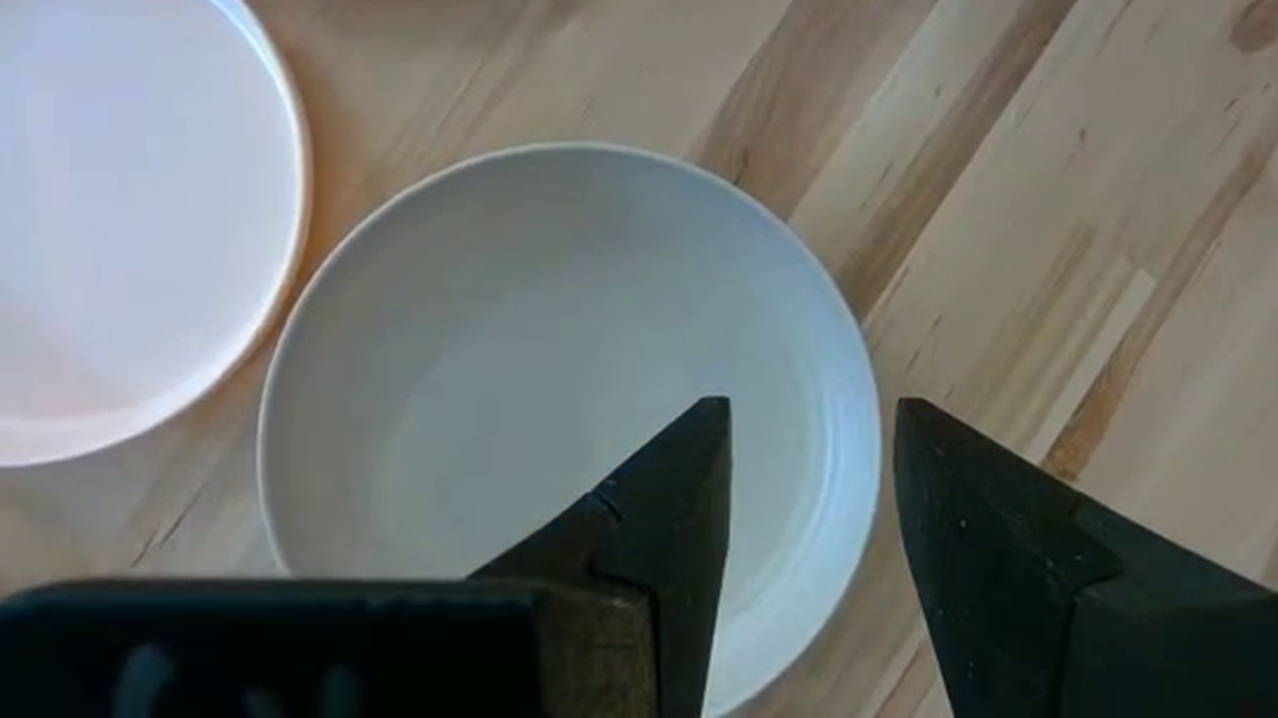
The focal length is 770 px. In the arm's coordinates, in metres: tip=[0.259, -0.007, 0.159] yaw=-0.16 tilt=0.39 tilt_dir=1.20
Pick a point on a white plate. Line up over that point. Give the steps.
White plate: pixel (504, 363)
Going straight down, the gripper lands at: (743, 366)
Gap right in the image ≈ -0.085 m
Gap up in the image ≈ 0.001 m
Image right, in the arm's axes = (cos(yaw), sin(yaw)) = (cos(-0.16), sin(-0.16)) = (0.987, -0.159)
Image up, in the arm's axes = (-sin(yaw), cos(yaw)) = (0.159, 0.987)
Move = gap right · image right + gap up · image up = -0.085 · (0.987, -0.159) + 0.001 · (0.159, 0.987) = (-0.084, 0.015) m
Target = tip + move = (0.259, -0.007) + (-0.084, 0.015) = (0.175, 0.008) m
Length of the move = √((-0.084)² + 0.015²) = 0.085 m
Already lined up (within 0.02 m)? 0.085 ≥ 0.02, so no
